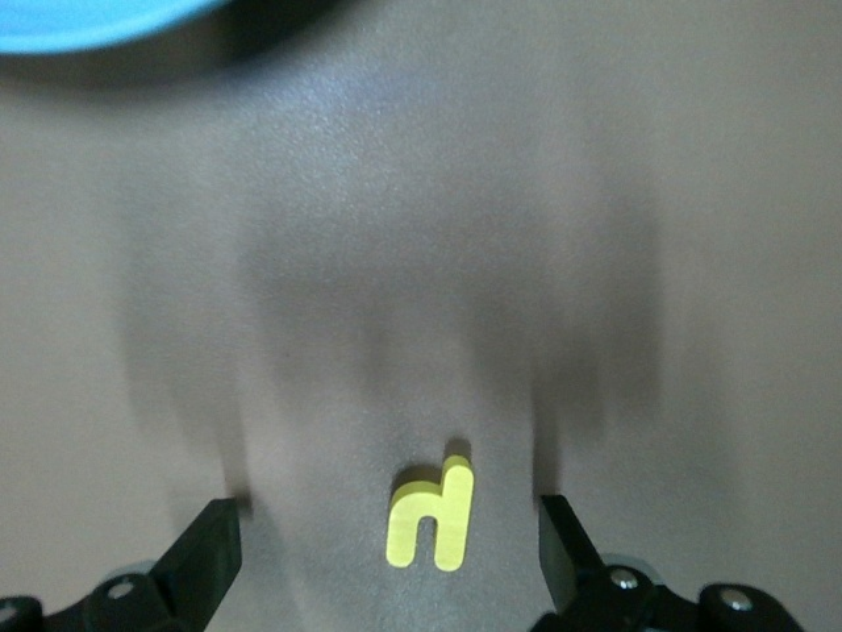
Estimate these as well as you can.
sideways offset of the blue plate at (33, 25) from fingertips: 8 centimeters to the left.
